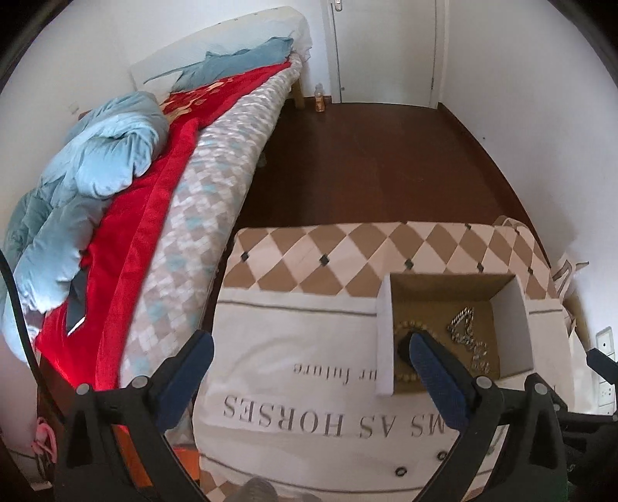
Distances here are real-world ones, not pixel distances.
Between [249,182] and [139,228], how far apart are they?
29.0 cm

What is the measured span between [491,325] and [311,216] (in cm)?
84.7

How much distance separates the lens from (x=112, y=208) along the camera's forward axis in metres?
0.43

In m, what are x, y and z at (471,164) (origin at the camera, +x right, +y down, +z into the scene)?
(0.987, -0.600, 1.119)

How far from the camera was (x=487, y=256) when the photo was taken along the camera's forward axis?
0.30 meters

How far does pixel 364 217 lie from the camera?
3.190 ft

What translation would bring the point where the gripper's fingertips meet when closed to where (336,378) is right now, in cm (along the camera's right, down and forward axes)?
(3.0, 9.8, 11.7)

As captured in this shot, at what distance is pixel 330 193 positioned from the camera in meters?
1.07

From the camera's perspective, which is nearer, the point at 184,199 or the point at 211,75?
the point at 184,199

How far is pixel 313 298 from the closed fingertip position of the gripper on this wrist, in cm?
17.5

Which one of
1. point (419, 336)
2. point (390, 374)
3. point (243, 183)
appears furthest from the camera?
point (243, 183)

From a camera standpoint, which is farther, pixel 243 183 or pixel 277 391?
pixel 243 183

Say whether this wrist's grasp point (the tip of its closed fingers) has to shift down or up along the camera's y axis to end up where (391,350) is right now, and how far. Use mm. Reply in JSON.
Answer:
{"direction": "down", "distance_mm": 42}

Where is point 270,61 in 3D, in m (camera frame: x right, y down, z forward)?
(-0.240, -1.216, 1.040)

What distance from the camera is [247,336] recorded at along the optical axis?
0.938 ft

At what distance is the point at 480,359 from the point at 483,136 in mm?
1524

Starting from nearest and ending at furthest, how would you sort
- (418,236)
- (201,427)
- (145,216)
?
(201,427)
(418,236)
(145,216)

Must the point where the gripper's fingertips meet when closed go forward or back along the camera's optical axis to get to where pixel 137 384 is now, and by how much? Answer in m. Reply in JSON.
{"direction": "back", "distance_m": 0.072}

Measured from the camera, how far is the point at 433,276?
227 mm

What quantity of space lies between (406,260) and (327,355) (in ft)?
0.56

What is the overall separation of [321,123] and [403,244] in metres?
1.50

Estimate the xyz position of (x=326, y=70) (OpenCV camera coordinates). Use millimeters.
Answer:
(126, -1526, 1422)

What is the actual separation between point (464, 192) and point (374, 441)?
1.22 metres

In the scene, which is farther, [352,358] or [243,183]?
[243,183]

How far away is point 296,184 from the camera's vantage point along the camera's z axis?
3.706ft

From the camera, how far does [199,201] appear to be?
427 mm

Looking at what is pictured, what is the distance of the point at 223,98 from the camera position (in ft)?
2.46
